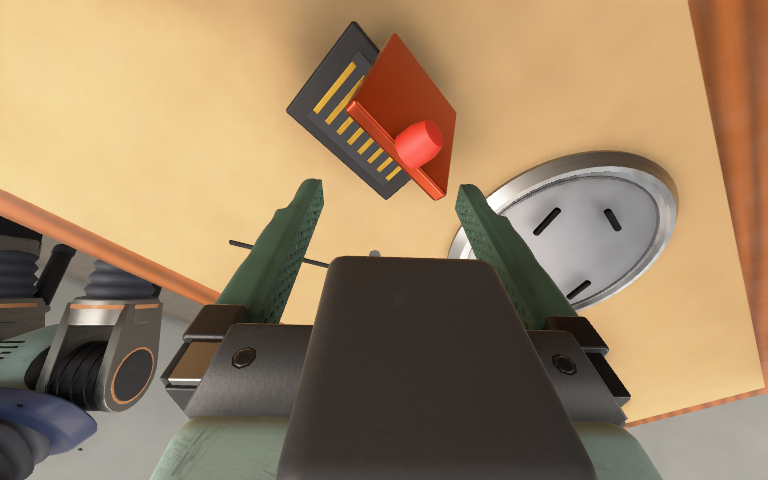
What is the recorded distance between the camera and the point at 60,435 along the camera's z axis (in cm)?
46.4

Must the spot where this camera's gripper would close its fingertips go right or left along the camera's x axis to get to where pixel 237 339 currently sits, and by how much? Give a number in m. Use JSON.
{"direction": "left", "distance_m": 0.036}

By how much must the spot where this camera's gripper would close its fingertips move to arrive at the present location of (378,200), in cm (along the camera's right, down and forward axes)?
(-1.0, -1.4, 12.0)

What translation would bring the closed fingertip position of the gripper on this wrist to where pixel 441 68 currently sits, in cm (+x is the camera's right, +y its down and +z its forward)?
(4.1, -10.6, 4.8)

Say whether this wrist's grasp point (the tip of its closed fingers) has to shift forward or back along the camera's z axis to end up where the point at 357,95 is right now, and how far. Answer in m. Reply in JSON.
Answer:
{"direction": "back", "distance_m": 0.060}

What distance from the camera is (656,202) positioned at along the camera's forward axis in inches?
11.31

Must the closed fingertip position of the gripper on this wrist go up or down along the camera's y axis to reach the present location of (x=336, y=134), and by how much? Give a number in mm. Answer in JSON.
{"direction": "up", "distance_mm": 48}

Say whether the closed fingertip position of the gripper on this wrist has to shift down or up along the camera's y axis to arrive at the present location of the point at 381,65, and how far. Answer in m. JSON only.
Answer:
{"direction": "up", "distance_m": 0.053}

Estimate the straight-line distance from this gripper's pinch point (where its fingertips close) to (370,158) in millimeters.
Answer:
54

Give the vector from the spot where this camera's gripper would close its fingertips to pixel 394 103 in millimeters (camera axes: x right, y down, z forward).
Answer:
(1, -34, -42)

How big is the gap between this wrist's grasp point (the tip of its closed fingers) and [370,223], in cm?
13.9

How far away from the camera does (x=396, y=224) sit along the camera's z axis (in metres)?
0.306

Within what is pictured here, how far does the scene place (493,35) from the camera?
20.2 centimetres

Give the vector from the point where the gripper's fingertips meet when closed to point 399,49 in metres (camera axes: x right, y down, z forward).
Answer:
(0.004, -0.074, -0.020)

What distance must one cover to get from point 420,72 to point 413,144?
0.257 ft

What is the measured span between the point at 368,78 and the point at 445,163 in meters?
0.054

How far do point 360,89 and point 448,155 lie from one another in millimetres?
59

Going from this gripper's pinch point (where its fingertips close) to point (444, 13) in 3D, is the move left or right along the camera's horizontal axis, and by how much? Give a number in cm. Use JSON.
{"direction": "right", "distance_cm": 3.9}

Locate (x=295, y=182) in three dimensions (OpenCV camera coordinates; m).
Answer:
(-0.087, -0.057, 0.271)

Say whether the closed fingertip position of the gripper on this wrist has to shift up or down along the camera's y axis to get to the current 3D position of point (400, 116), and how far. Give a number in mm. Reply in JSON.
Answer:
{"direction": "up", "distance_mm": 28}
